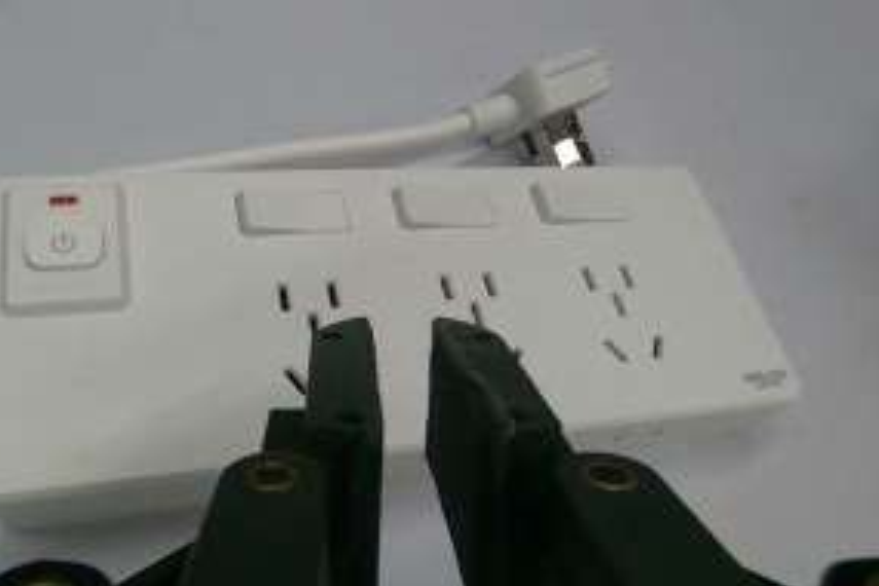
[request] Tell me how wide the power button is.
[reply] 1.8 cm
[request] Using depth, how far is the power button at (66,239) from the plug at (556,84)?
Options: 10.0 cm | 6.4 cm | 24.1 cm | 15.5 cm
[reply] 15.5 cm
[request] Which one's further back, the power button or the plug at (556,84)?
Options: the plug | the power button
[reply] the plug
